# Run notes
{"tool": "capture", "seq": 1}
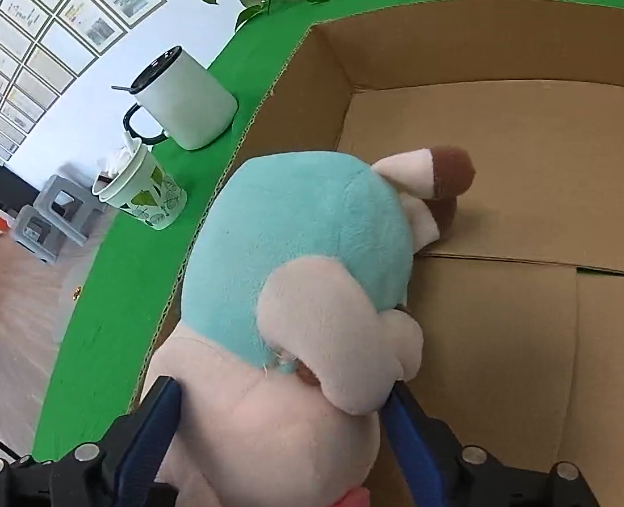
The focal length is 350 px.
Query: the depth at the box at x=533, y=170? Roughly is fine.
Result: About 174 mm.
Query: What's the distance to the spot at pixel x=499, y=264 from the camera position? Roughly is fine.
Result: About 159 mm.
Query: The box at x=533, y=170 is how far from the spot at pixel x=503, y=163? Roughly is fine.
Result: About 19 mm.
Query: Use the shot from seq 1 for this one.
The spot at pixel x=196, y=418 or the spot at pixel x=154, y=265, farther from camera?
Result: The spot at pixel x=154, y=265.
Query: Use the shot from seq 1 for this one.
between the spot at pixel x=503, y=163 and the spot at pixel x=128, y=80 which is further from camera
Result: The spot at pixel x=128, y=80.
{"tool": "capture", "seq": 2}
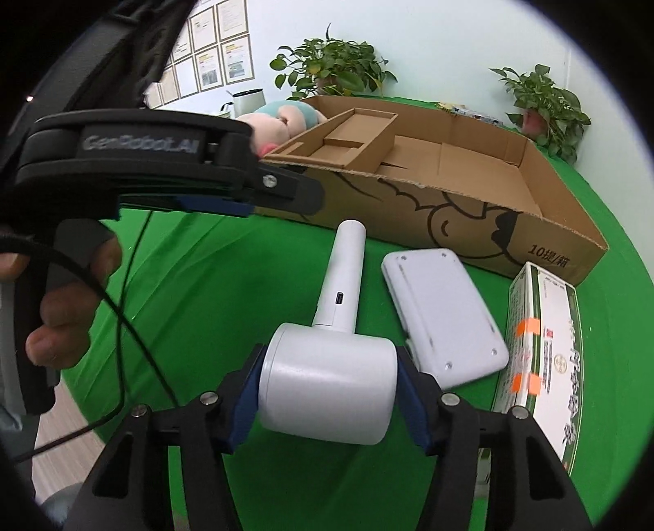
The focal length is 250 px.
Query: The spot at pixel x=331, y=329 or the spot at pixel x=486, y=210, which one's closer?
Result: The spot at pixel x=331, y=329.
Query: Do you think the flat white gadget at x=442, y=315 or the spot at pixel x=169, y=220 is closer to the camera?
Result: The flat white gadget at x=442, y=315.
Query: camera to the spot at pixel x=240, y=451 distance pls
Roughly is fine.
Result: About 114 mm.
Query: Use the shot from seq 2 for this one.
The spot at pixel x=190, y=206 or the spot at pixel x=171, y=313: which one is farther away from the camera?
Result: The spot at pixel x=171, y=313.
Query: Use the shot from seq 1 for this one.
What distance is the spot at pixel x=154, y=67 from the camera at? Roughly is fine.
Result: About 332 mm.
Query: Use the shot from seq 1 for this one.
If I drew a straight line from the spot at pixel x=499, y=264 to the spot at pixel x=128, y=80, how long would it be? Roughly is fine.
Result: About 1651 mm.
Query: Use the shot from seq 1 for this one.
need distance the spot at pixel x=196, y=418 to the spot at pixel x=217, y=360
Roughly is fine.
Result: About 21 mm.
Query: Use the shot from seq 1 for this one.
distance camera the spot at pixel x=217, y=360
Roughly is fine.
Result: About 110 mm.
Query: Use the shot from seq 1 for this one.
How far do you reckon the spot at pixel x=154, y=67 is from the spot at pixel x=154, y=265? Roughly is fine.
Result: About 233 mm.
